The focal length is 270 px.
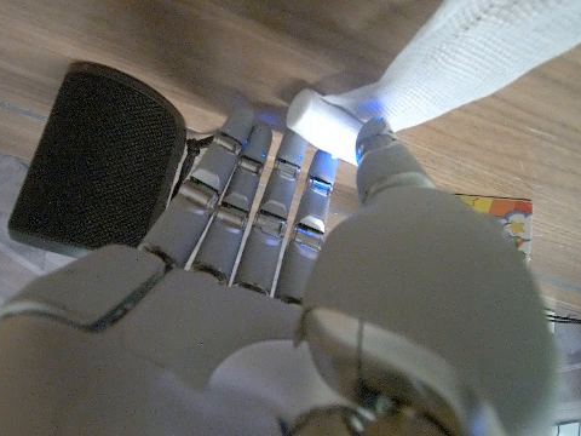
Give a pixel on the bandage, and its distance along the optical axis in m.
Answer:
[455, 49], 0.098 m

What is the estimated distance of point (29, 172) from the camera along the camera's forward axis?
137 mm

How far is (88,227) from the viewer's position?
13.2 centimetres

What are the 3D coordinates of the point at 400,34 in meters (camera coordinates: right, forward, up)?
(0.037, 0.098, 0.058)

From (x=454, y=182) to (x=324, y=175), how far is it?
104 millimetres

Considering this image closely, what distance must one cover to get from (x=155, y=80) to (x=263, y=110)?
6.3 centimetres

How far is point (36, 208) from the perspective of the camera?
0.417 ft

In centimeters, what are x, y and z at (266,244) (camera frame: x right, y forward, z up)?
(-1.1, 11.4, -1.0)

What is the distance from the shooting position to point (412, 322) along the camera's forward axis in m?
0.047

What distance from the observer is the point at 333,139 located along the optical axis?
0.134 m

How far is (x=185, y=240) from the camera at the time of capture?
93 mm

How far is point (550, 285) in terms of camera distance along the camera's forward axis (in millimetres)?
416

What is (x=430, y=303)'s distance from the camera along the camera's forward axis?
0.049 m

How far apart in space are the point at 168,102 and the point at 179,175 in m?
0.047

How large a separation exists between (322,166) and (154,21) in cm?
9.4

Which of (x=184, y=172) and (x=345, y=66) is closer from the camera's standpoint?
(x=345, y=66)

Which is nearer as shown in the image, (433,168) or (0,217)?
(433,168)

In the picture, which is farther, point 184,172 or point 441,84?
point 184,172
